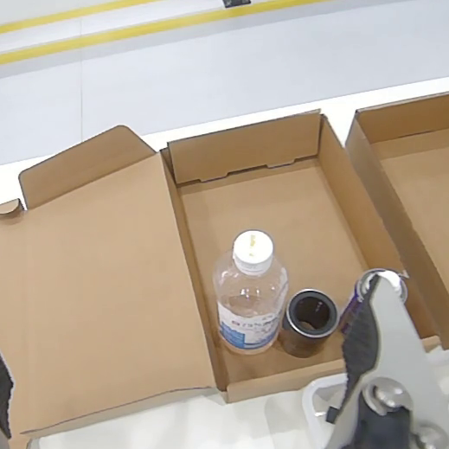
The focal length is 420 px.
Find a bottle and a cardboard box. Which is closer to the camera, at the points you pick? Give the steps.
Bottle: at (252, 279), depth ≈ 33.3 cm
Cardboard box: at (98, 277), depth ≈ 48.2 cm
Comparison: 33.3 < 48.2
Closer: bottle
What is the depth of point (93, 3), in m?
2.164
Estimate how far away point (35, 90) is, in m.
2.008
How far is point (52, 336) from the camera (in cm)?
47.3
